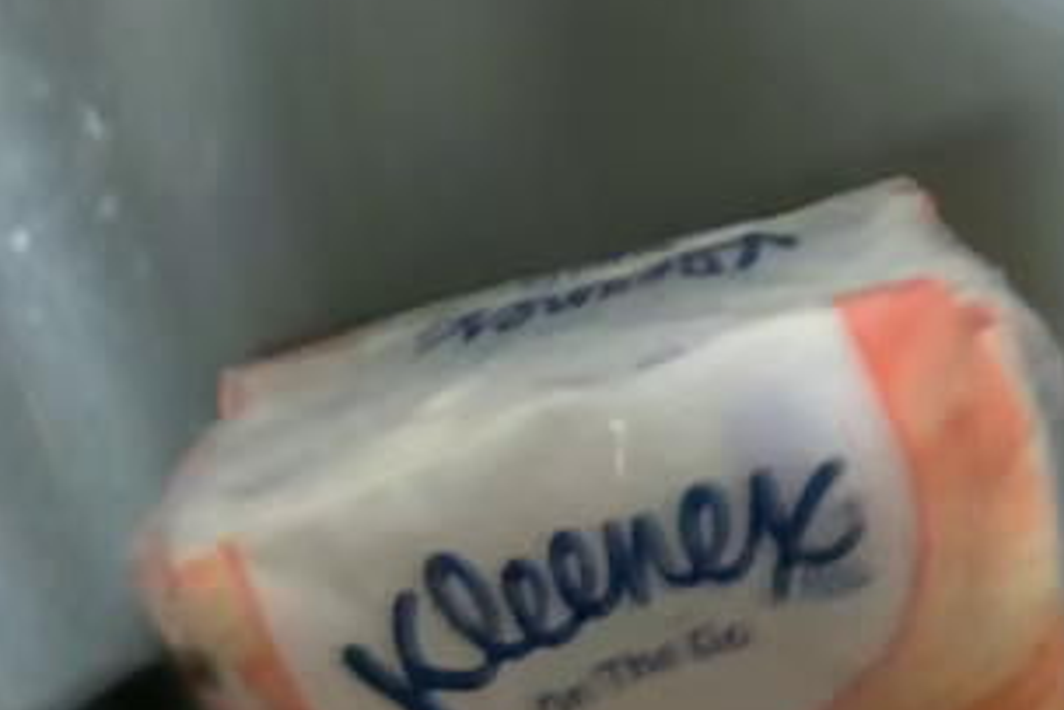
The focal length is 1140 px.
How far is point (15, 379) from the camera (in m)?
0.086
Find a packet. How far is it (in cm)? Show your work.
Pixel: (596, 564)
Edges: (163, 631), (1056, 560)
Apparent size = sqrt((1056 - 163)^2 + (631 - 560)^2) = 896 px
Actual size ≈ 5.3 cm
Distance from the camera = focal length * actual size / apparent size = 1140 * 5.3 / 896 = 6.7 cm
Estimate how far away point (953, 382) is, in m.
0.063
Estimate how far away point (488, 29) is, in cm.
8.0
